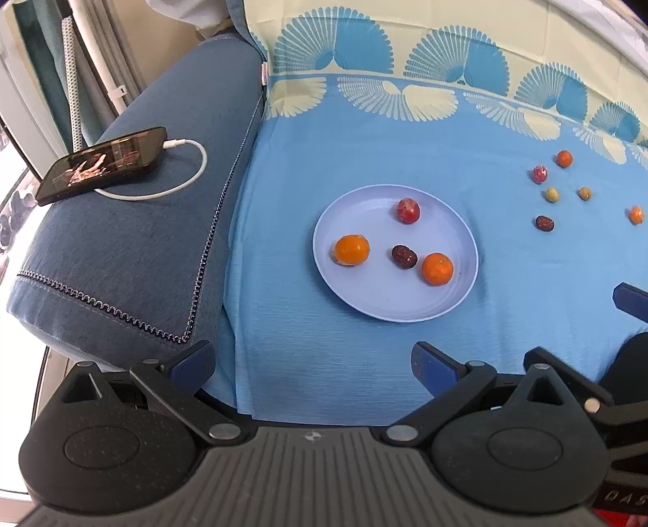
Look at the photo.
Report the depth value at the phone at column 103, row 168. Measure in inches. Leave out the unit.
9.0
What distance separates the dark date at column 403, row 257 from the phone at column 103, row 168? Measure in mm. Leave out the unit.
334
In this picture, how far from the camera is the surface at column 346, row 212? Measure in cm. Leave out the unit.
37.7
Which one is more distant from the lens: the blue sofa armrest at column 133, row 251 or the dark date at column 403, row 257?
dark date
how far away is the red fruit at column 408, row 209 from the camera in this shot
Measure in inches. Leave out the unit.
14.2
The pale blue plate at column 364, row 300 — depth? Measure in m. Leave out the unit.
0.319
